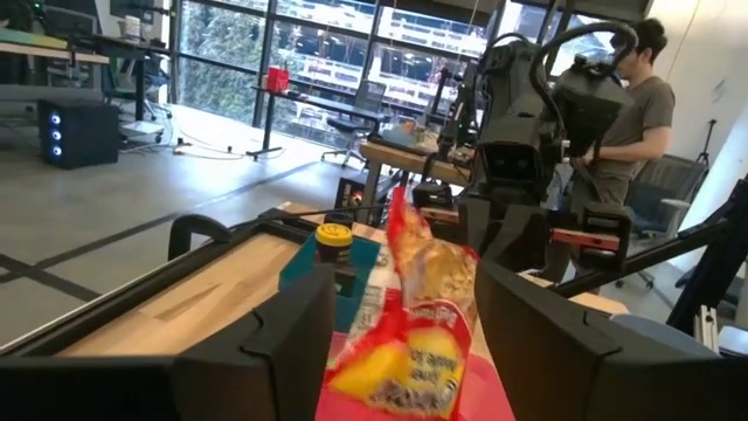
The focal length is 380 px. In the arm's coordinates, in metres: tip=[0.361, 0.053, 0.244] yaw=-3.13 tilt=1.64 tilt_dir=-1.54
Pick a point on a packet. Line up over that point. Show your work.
Packet: pixel (399, 366)
Going straight down, the gripper lands: below the image
Gap right in the image ≈ 0.013 m
Gap up in the image ≈ 0.042 m
Image right, in the arm's axes = (cos(yaw), sin(yaw)) = (cos(-3.13), sin(-3.13)) = (-1.000, -0.012)
Image up, in the arm's axes = (-sin(yaw), cos(yaw)) = (0.012, -1.000)
Move = gap right * image right + gap up * image up = 0.013 * (-1.000, -0.012) + 0.042 * (0.012, -1.000) = (-0.012, -0.042) m
Target = tip + move = (0.361, 0.053) + (-0.012, -0.042) = (0.349, 0.011) m
Distance to move = sqrt((-0.012)^2 + (-0.042)^2) = 0.044 m
Lined up before the move (within 0.02 m)? 0.044 >= 0.02, so no
